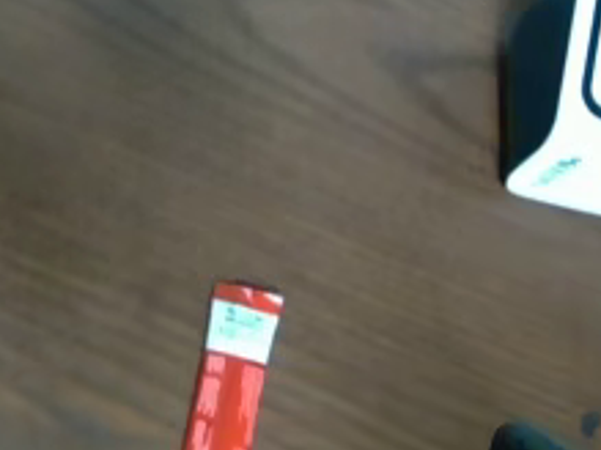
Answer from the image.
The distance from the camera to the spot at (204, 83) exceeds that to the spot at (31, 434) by 8.7 cm.
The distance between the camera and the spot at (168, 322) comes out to 42.6 cm.
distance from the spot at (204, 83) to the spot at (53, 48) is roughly 8.3 cm
